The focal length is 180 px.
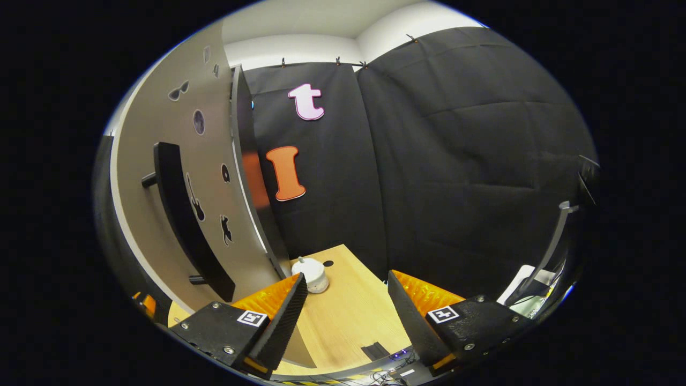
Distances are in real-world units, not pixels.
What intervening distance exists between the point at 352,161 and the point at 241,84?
2.621 feet

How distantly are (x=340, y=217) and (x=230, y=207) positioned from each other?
0.808m

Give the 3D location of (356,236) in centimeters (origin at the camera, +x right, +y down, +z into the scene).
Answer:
(8.0, 29.4, 110.7)

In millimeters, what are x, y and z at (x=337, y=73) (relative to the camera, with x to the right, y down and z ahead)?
(-45, -1029, 941)

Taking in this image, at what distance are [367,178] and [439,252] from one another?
2.179ft

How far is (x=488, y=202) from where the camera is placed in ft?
1.570

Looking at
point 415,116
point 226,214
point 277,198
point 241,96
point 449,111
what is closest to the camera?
point 226,214

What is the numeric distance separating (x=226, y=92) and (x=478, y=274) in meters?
1.163

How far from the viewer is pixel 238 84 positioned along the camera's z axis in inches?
12.78

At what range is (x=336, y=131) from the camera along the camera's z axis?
0.985m

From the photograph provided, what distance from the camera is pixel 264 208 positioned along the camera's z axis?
52.7cm

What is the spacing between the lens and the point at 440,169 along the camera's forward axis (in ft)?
2.224

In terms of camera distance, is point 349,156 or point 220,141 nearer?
point 220,141

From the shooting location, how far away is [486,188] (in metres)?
0.479

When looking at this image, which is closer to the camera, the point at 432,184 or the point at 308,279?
the point at 308,279

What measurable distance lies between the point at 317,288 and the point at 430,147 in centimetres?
85.6

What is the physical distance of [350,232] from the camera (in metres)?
1.090

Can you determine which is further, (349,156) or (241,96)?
(349,156)

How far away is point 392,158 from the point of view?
968 mm

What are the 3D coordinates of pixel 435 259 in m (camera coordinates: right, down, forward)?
(0.486, 0.372, 0.759)

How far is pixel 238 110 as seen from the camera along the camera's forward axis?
354 mm

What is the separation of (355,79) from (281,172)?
3.107ft

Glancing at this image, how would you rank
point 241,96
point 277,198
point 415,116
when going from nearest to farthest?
1. point 241,96
2. point 415,116
3. point 277,198
